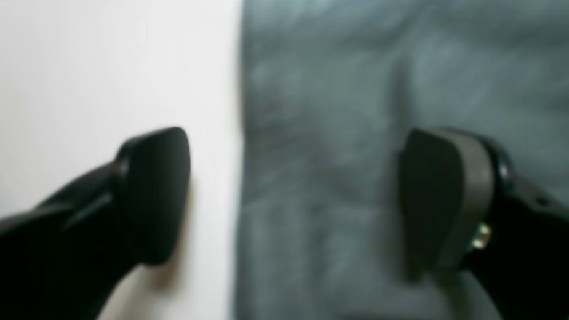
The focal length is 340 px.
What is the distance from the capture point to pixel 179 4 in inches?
5.84

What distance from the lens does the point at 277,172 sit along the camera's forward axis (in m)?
0.123

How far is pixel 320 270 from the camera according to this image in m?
0.118

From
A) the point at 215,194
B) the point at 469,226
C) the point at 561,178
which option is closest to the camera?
the point at 469,226

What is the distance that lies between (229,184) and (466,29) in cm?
11.1

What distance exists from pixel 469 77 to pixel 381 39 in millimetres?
34

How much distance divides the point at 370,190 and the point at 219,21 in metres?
0.096

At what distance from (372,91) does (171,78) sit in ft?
0.288

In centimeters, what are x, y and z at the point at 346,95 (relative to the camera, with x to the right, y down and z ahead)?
(2.2, -2.3, 11.8)

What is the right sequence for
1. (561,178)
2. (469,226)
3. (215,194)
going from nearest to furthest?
(469,226) < (561,178) < (215,194)

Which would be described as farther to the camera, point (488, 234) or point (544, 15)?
point (544, 15)

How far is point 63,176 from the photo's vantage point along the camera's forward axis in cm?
15.9

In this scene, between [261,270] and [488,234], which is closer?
[488,234]

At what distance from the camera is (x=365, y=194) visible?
0.384 ft

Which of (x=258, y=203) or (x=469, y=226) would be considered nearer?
(x=469, y=226)

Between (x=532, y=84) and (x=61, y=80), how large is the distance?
7.58 inches

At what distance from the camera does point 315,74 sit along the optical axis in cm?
12.0

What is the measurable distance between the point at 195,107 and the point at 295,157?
2.24 inches

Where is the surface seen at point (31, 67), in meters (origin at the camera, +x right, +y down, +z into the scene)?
(-0.114, -0.042, 0.157)

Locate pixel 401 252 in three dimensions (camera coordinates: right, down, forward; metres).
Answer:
(0.042, 0.033, 0.115)

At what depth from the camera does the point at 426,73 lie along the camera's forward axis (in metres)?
0.116

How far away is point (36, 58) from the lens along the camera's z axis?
0.514ft

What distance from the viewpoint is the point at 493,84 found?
0.115 metres
